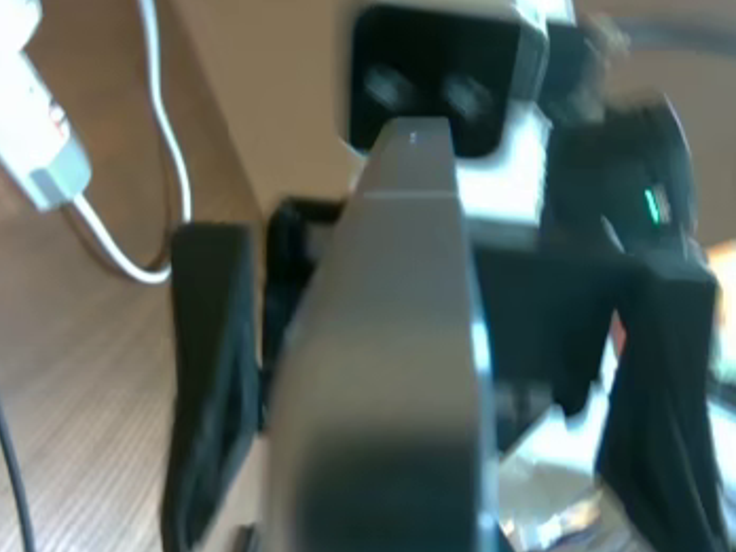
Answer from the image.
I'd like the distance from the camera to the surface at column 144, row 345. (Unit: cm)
around 57.5 cm

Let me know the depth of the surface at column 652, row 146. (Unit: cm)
around 23.8 cm

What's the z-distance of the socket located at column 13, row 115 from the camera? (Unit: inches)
around 18.2 in

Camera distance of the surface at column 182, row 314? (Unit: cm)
around 15.1 cm

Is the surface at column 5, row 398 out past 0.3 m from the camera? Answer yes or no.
yes

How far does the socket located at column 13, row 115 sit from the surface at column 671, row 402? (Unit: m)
around 0.452 m

